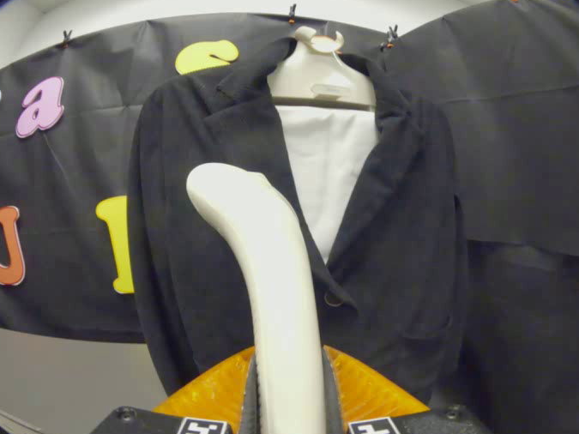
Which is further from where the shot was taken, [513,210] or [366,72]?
[513,210]

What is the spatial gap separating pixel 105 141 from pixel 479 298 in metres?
1.06

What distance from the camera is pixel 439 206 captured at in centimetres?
31.7

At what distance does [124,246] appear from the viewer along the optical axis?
0.63 m

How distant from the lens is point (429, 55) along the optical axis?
60.3cm

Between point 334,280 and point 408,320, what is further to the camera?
point 408,320

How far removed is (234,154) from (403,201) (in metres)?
0.19

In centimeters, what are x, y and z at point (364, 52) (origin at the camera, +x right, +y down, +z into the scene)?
(26.9, -71.3, 82.5)

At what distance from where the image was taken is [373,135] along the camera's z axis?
0.29 metres

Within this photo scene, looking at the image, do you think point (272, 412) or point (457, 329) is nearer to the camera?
point (272, 412)

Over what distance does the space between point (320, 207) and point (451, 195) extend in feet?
0.63

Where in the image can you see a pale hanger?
(321, 75)

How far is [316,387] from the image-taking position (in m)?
0.09

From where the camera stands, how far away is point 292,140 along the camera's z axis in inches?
10.83

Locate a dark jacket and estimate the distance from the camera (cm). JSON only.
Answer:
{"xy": [408, 268], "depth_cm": 30.3}

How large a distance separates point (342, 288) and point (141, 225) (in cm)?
22.4

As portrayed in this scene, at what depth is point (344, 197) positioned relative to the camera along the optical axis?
28.6cm

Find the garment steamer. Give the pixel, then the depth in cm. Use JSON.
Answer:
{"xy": [271, 303], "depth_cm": 11.0}

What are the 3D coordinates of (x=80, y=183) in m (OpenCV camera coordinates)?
(-0.557, -0.116, 0.574)

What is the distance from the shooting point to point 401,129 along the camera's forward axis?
0.28 m
